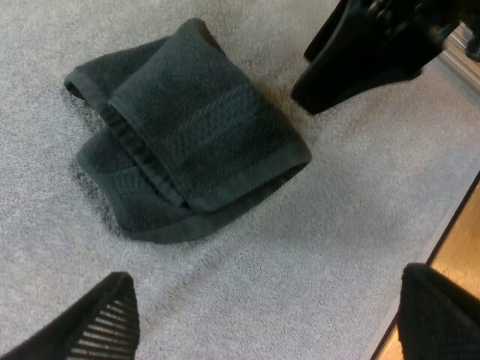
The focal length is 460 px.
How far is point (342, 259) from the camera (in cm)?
38.2
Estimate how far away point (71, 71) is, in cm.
37.4
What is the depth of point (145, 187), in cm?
33.7
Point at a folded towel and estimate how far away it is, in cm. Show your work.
Pixel: (188, 131)
Endpoints: (84, 169), (255, 87)
Size in the image = √((255 - 84)² + (169 - 87)²) = 190 px
Physical size ≈ 14.3 cm
Depth = focal length × physical size / size in the image = 460 × 14.3 / 190 = 34.6 cm
